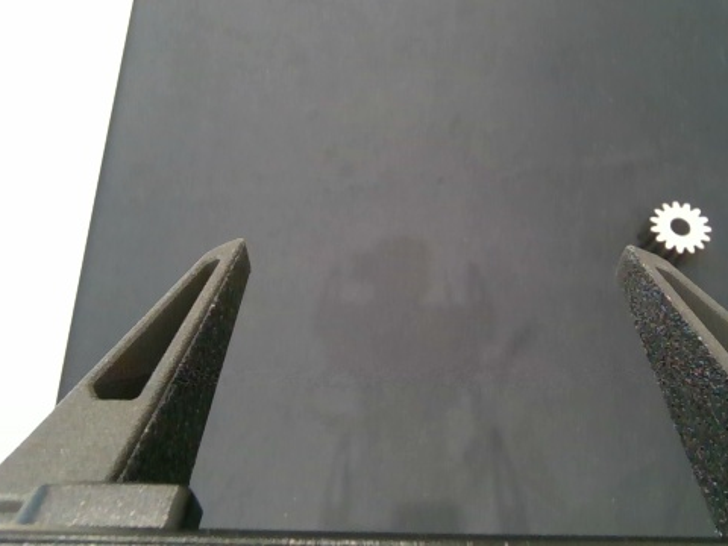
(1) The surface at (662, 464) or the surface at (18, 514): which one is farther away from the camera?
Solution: the surface at (662, 464)
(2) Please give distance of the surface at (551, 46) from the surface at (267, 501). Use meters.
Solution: 0.459 meters
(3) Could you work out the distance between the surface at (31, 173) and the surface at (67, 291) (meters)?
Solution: 0.130 meters
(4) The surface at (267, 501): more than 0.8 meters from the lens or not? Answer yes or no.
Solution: no
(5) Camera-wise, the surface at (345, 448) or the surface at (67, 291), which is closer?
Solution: the surface at (345, 448)
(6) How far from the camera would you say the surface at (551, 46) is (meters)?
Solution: 0.457 meters
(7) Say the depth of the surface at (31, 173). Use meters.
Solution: 0.453 meters
